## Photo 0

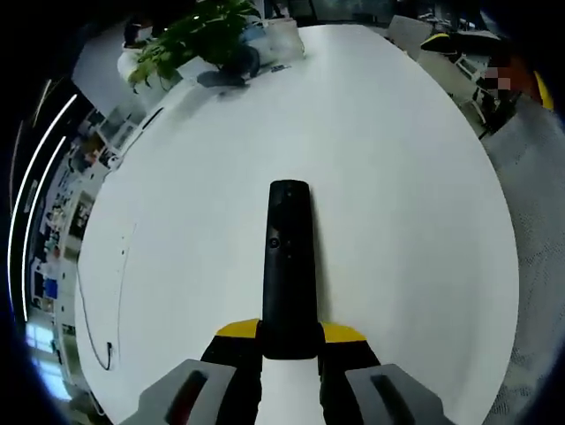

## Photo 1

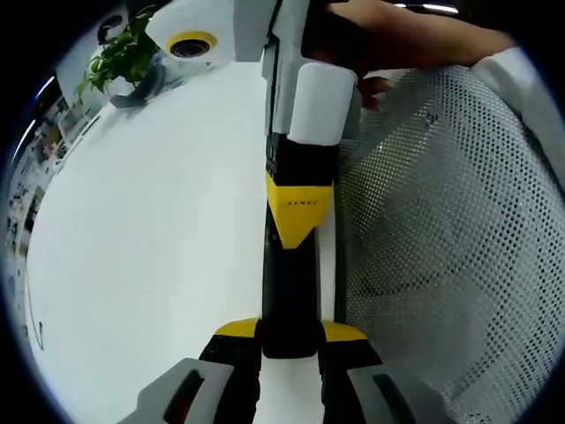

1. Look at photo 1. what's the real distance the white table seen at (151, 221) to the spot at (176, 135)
0.145 m
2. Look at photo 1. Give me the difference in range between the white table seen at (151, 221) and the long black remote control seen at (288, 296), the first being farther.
0.051 m
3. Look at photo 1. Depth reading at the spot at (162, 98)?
0.295 m
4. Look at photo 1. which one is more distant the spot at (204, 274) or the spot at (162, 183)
the spot at (162, 183)
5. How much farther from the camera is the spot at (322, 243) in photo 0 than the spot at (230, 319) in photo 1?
0.040 m
